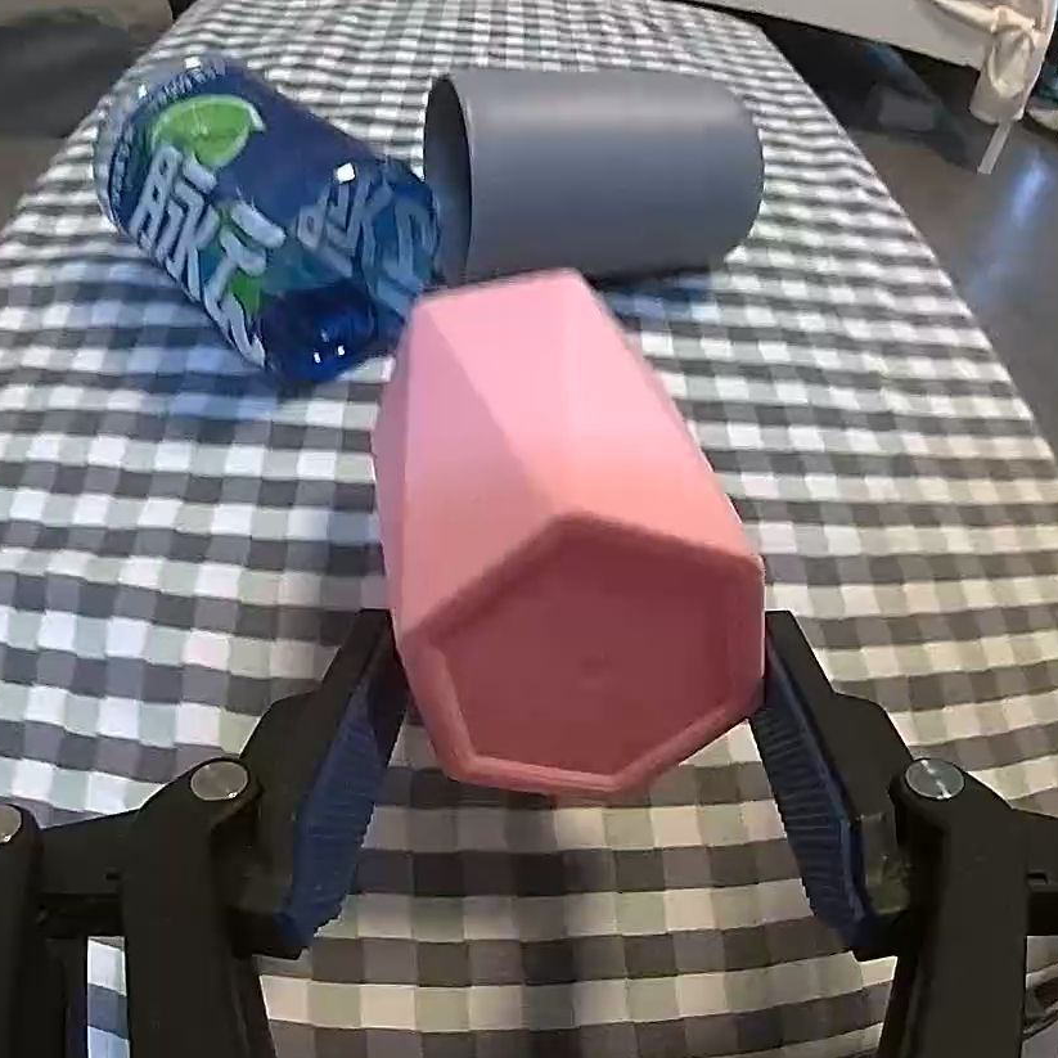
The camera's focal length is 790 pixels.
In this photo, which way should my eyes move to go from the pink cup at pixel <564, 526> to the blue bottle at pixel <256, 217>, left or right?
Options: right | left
left
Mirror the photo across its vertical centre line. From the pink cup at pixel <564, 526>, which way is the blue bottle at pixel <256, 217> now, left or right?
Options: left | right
right
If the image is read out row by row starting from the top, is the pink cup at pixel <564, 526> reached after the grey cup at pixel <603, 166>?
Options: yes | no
yes
